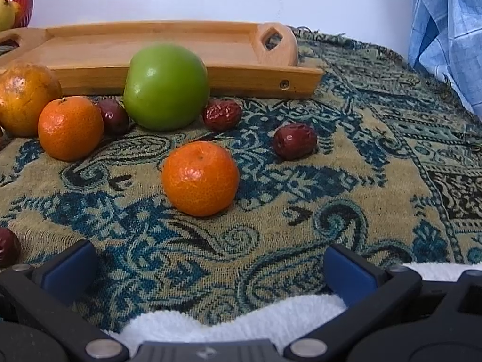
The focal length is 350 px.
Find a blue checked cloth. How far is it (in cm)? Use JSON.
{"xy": [474, 14], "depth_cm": 37.7}
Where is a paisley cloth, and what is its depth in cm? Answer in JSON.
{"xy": [406, 178], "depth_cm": 19.4}
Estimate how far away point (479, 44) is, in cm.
38.1
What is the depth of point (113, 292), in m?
0.136
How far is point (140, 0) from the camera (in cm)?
66.1
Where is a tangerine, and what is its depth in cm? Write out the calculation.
Pixel: (200, 172)
Edge pixels: (183, 145), (217, 212)
Apparent span = √((217 - 183)² + (212 - 145)²) = 75 px
Physical span ≈ 3.6 cm
Depth = focal length · physical span / apparent span = 350 · 3.6 / 75 = 16.8 cm
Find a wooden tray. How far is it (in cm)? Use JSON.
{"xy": [231, 68], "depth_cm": 26.5}
